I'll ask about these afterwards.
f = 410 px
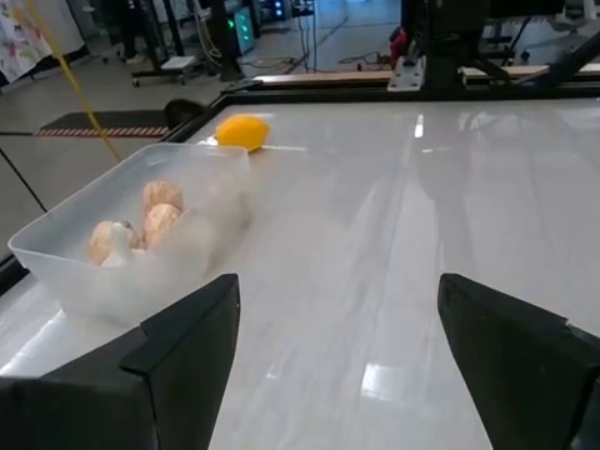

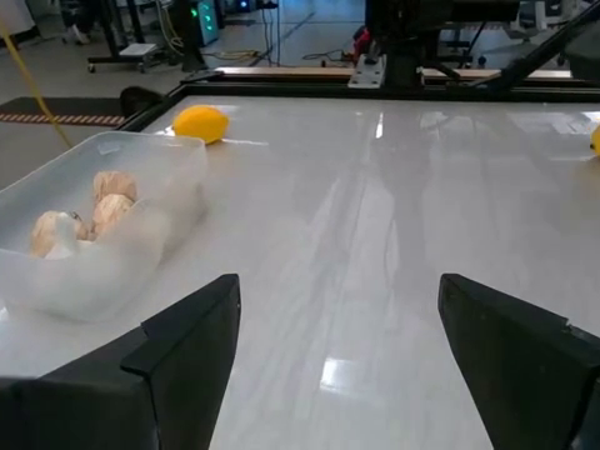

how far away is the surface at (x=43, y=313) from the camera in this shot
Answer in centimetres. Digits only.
30.9
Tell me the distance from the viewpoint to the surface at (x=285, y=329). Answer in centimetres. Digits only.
28.2
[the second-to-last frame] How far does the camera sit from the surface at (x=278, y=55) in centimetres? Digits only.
432.0
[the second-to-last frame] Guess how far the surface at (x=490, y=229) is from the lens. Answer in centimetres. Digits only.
35.2
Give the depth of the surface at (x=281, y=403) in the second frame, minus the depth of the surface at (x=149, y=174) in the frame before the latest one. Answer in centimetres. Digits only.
-19.7
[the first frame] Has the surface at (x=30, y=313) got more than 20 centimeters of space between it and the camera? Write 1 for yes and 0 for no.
1
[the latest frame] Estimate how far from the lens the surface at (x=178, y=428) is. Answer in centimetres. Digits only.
6.9
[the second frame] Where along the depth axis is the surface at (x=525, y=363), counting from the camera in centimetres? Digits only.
7.0
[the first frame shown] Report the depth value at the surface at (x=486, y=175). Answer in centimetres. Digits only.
42.4
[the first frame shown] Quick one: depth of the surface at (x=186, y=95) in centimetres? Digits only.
385.7
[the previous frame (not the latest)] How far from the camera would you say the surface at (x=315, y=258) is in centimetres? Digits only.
35.3
